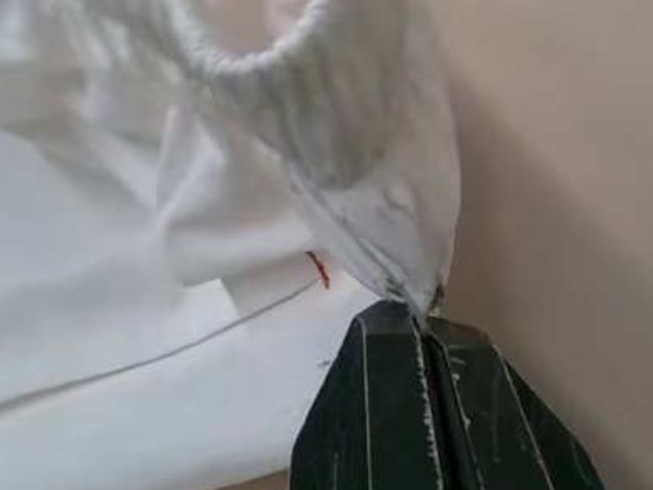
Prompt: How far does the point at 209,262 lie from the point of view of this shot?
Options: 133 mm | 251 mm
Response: 133 mm

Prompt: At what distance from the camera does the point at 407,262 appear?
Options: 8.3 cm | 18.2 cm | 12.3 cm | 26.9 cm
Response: 8.3 cm

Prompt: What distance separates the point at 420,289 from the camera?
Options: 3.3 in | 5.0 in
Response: 3.3 in

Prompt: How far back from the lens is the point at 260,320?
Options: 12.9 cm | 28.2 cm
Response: 12.9 cm

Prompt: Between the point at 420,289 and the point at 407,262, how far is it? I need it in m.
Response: 0.004 m

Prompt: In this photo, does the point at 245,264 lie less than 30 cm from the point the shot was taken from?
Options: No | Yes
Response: Yes

